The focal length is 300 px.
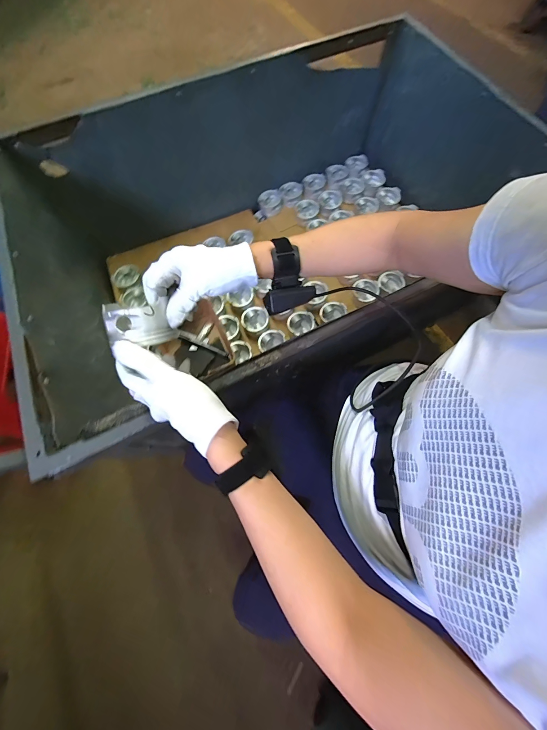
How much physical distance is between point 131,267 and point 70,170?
292mm

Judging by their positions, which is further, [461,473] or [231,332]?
[231,332]

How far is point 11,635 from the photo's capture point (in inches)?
37.78

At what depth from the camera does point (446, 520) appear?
22.5cm

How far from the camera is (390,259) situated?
0.36 metres

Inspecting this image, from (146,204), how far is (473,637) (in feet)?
3.53

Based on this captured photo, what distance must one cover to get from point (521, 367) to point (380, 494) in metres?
0.23

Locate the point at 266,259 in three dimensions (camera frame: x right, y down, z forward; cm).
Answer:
(-0.9, -13.9, 36.6)

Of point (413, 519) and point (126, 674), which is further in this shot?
point (126, 674)

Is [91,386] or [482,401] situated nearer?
[482,401]

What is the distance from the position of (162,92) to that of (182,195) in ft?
0.99

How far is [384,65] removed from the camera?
2.462 ft

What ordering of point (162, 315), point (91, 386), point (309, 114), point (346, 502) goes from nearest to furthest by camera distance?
1. point (162, 315)
2. point (346, 502)
3. point (91, 386)
4. point (309, 114)

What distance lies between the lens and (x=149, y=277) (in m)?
0.35

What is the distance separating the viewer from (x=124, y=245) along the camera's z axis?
95.4cm

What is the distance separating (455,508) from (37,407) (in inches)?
20.41

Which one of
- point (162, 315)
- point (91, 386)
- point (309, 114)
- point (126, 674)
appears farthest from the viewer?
point (126, 674)

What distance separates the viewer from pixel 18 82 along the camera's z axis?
1.70 meters

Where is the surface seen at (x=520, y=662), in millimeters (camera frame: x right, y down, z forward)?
(134, 158, 177)

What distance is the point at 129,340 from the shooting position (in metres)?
0.34

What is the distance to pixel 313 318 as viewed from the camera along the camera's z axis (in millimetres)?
883

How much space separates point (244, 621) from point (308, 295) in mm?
594

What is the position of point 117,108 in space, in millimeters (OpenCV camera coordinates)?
(-345, -569, 600)
